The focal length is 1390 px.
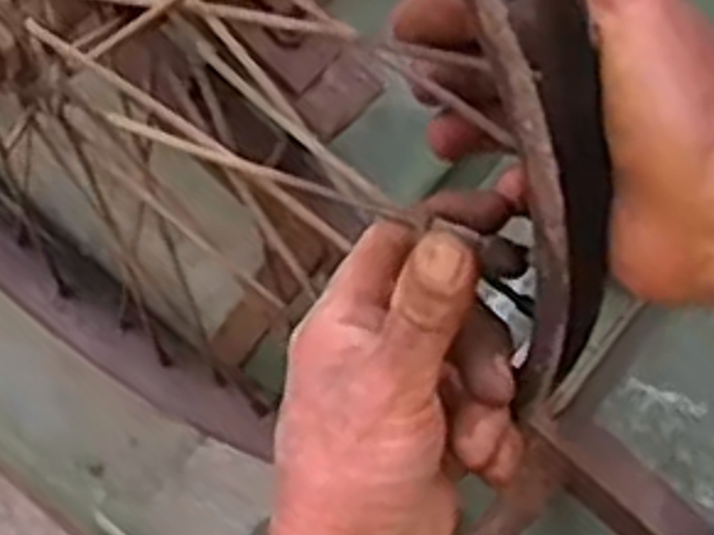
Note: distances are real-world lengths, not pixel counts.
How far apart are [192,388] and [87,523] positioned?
14.2cm

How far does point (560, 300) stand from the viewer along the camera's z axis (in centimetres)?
46.2

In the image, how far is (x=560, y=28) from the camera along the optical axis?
0.414 m

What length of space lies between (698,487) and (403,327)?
32.4 cm

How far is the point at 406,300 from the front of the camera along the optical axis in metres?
0.465

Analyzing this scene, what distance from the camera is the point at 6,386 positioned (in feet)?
2.842

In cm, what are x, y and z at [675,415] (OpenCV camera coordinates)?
(17.0, 7.9, 73.6)

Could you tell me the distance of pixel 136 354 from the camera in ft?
2.531

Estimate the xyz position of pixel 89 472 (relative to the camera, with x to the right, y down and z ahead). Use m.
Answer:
(-0.167, 0.128, 0.859)

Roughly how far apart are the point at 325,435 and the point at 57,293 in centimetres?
36.8

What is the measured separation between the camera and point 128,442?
34.48 inches

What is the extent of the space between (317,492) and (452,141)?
0.129 metres

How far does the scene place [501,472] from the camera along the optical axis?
48.5 cm

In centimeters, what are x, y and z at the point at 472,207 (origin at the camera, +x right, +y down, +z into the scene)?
(4.1, -2.1, 49.4)

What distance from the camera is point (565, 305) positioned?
462mm

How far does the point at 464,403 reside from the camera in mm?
493
